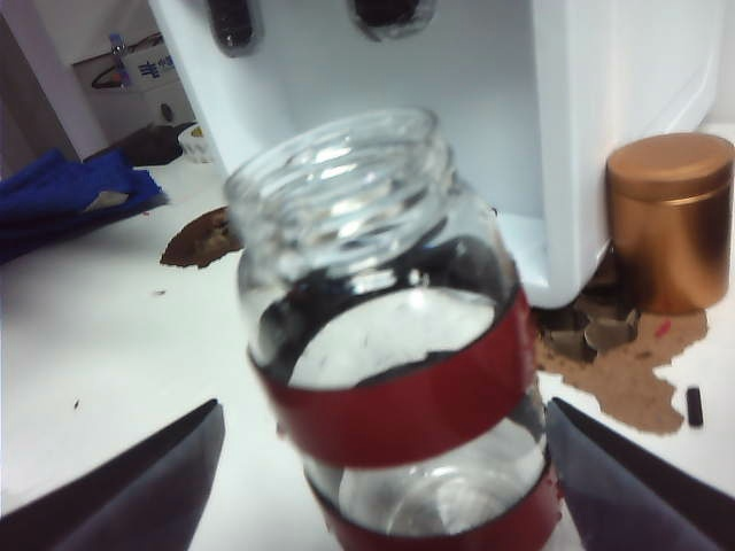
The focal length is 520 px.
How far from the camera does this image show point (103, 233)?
1.570ft

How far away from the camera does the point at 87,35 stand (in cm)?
181.6

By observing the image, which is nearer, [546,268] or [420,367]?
[420,367]

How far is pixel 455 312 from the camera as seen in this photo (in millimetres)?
93

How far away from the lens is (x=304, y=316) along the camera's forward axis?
10.0cm

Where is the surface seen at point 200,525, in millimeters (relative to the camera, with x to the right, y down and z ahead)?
(-63, 92, 192)

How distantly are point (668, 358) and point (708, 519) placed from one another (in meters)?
0.168

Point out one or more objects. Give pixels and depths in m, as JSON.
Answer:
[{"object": "copper cylinder", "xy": [668, 219], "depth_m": 0.210}, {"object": "bottle", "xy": [391, 346], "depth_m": 0.092}]

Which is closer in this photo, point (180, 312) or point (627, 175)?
point (627, 175)

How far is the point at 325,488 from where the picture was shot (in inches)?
4.60

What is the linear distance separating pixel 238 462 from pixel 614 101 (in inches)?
8.47

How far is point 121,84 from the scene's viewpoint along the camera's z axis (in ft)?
5.455

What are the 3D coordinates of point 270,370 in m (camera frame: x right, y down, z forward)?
(-0.021, 0.019, 0.105)

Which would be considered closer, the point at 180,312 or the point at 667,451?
the point at 667,451

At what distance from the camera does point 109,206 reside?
1.590 feet

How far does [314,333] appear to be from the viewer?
0.099 metres

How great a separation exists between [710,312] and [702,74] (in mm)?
181

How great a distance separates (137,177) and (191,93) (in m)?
0.209
